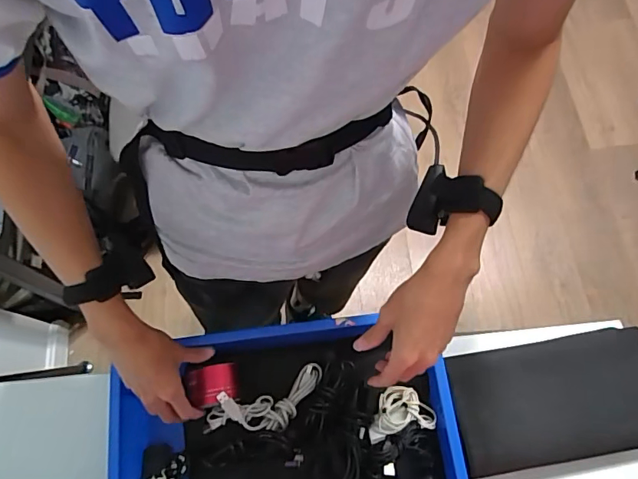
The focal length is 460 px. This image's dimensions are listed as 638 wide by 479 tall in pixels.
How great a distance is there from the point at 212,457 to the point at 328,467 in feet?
0.498

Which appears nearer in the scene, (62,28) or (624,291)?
(62,28)

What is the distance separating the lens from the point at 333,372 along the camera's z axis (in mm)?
638

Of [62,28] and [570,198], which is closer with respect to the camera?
[62,28]

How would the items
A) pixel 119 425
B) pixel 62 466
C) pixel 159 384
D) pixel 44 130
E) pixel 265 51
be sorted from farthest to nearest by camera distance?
pixel 62 466, pixel 119 425, pixel 159 384, pixel 44 130, pixel 265 51

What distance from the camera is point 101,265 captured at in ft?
1.612

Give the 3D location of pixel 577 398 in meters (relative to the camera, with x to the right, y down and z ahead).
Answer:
(0.359, 0.221, 0.643)

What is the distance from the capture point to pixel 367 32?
0.919ft

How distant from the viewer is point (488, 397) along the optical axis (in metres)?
0.634

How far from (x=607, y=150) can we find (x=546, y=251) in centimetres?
53.9

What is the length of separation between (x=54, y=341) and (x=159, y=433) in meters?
0.907

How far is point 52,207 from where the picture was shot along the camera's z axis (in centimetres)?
44.7

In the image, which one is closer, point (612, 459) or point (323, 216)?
point (323, 216)

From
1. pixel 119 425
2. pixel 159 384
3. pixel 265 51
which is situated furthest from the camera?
pixel 119 425

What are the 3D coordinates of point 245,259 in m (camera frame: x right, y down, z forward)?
(-0.088, 0.023, 0.554)

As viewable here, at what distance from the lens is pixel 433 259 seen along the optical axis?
43.9 centimetres

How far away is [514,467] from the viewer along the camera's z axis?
1.983ft

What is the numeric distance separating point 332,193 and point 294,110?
0.154 metres

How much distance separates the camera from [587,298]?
1504 millimetres

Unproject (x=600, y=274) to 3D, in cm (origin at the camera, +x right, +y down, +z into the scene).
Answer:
(94.5, 11.7, 155.7)

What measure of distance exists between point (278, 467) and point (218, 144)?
434 millimetres

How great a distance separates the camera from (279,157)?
42.7 centimetres

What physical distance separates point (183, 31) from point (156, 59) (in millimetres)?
42
